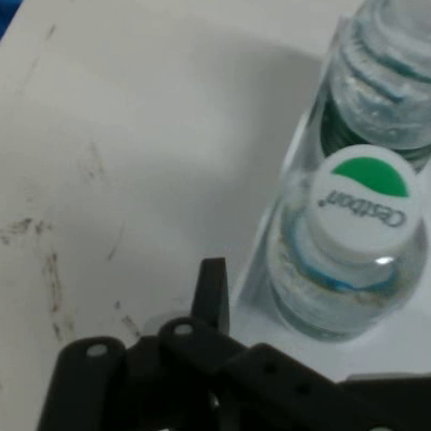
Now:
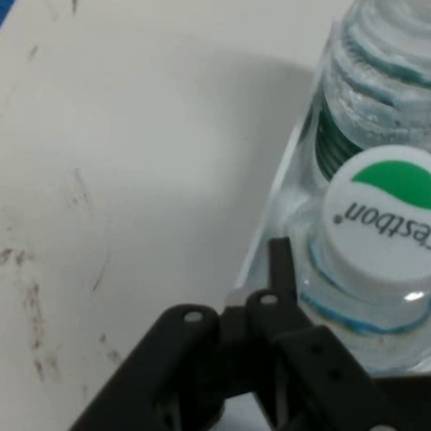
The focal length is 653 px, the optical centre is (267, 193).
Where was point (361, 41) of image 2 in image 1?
[367, 43]
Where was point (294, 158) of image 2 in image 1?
[301, 142]
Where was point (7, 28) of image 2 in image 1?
[26, 7]
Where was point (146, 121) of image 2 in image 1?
[159, 102]
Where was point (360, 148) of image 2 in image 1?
[361, 139]
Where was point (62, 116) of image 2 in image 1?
[79, 94]
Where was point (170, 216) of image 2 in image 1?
[180, 192]
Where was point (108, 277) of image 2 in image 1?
[122, 248]
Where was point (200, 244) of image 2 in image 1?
[208, 220]
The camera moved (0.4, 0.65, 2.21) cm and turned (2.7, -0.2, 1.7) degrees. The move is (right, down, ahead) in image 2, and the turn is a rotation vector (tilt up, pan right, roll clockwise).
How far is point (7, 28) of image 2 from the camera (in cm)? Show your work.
Match in image 1: (26, 7)
Lens distortion: small
Without the rotation = (26, 7) rotated by (-2.7, 0.2, -1.7) degrees = (27, 47)
Disparity in x = 27 - 7 = 20 px
Pixels from centre = 27 - 267 = -240 px
Depth = (focal length * move right - pixels from centre * move ahead) / disparity = (653 * 0.4 - (-240) * 2.21) / 20 = (261.2 - (-530.4)) / 20 = 791.6 / 20 = 39.6 cm
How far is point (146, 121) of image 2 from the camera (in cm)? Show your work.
Match in image 1: (159, 102)
Lens distortion: small
Without the rotation = (159, 102) rotated by (-2.7, 0.2, -1.7) degrees = (160, 136)
Disparity in y = 136 - 121 = 15 px
Pixels from centre = 136 - 193 = -57 px
Depth = (focal length * move down - pixels from centre * move ahead) / disparity = (653 * 0.65 - (-57) * 2.21) / 15 = (424.45 - (-125.97)) / 15 = 550.42 / 15 = 36.7 cm
